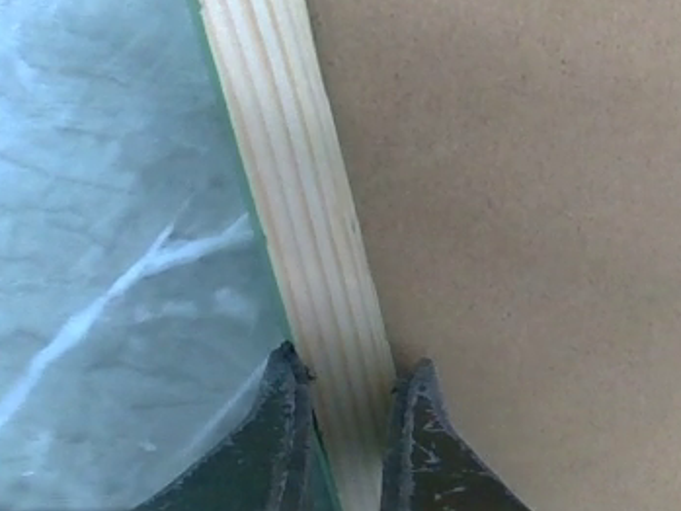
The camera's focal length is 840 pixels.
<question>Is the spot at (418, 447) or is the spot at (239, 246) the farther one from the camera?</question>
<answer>spot at (239, 246)</answer>
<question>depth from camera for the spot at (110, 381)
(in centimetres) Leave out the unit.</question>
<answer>15.2</answer>
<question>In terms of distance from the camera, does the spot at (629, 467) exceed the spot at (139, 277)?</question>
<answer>yep</answer>
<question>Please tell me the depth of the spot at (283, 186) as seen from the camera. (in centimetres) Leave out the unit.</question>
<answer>13.9</answer>
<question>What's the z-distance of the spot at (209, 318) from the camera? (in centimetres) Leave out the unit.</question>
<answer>15.3</answer>
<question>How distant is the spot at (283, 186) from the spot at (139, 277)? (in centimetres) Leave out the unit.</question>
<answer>3.1</answer>
